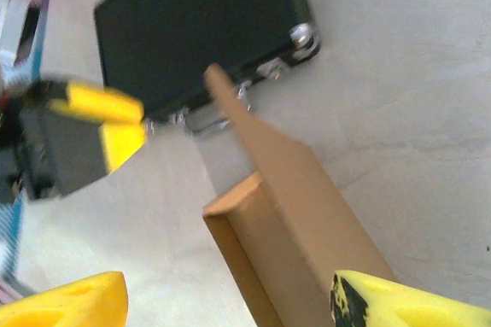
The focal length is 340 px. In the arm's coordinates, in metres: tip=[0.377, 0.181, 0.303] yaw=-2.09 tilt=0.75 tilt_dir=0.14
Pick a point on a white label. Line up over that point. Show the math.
White label: at (0, 20)
Spot straight below the gripper: (313, 248)
Offset right in the image ~ -0.157 m
Offset up in the image ~ 0.131 m
Image right, in the arm's axes = (cos(yaw), sin(yaw)) = (cos(-2.09), sin(-2.09)) = (-0.496, -0.868)
Image up, in the arm's axes = (-sin(yaw), cos(yaw)) = (0.868, -0.496)
Move = offset right * image right + offset up * image up = -0.157 * (-0.496, -0.868) + 0.131 * (0.868, -0.496) = (0.192, 0.071) m
New position = tip + move = (0.377, 0.181) + (0.192, 0.071) = (0.569, 0.252) m
Distance to move = sqrt(0.192**2 + 0.071**2) = 0.205 m
Already lined up (within 0.02 m)? 0.205 >= 0.02, so no
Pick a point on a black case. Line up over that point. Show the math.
Black case: at (201, 26)
Spot straight below the gripper: (313, 248)
Offset right in the image ~ -0.159 m
Offset up in the image ~ 0.227 m
Image right, in the arm's axes = (cos(yaw), sin(yaw)) = (cos(-2.09), sin(-2.09)) = (-0.496, -0.868)
Image up, in the arm's axes = (-sin(yaw), cos(yaw)) = (0.868, -0.496)
Move = offset right * image right + offset up * image up = -0.159 * (-0.496, -0.868) + 0.227 * (0.868, -0.496) = (0.276, 0.025) m
New position = tip + move = (0.377, 0.181) + (0.276, 0.025) = (0.653, 0.206) m
Distance to move = sqrt(0.276**2 + 0.025**2) = 0.277 m
Already lined up (within 0.02 m)? 0.277 >= 0.02, so no
